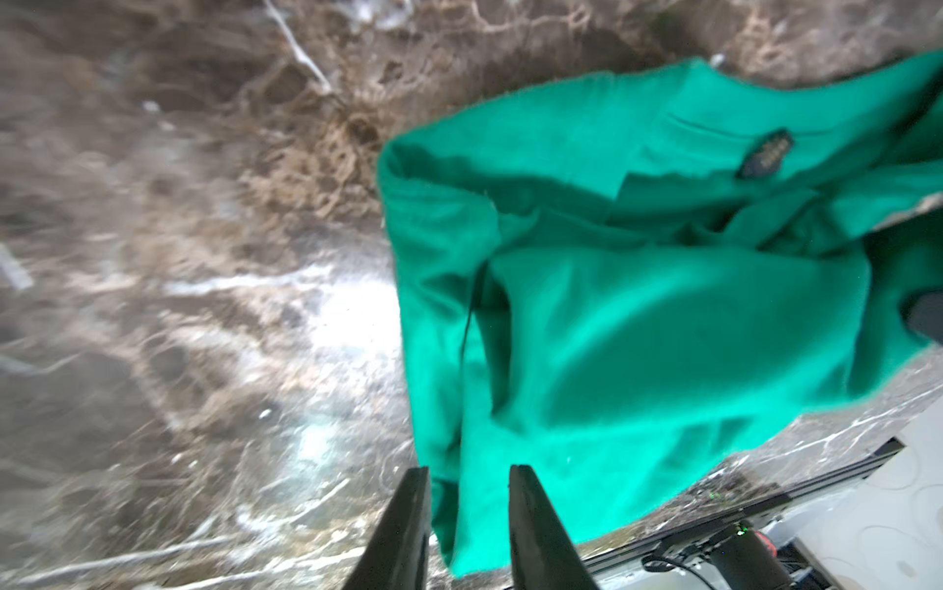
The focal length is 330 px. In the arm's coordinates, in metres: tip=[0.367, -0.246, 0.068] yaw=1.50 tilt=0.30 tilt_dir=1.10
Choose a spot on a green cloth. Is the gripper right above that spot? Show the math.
Green cloth: pixel (614, 214)
Where the gripper would land: (439, 375)
Error right in the image ~ 0.066 m
Error up in the image ~ 0.053 m
Image right, in the arm's axes = (cos(yaw), sin(yaw)) = (cos(1.50), sin(1.50)) = (0.071, 0.997)
Image up, in the arm's axes = (-sin(yaw), cos(yaw)) = (-0.997, 0.071)
Move = error right * image right + error up * image up = 0.066 * (0.071, 0.997) + 0.053 * (-0.997, 0.071) = (-0.048, 0.070) m
Goal = tip + move = (0.367, -0.246) + (-0.048, 0.070) = (0.319, -0.176) m
Distance to move = sqrt((-0.048)**2 + 0.070**2) = 0.085 m
Lined up (within 0.02 m)? 0.085 >= 0.02, so no
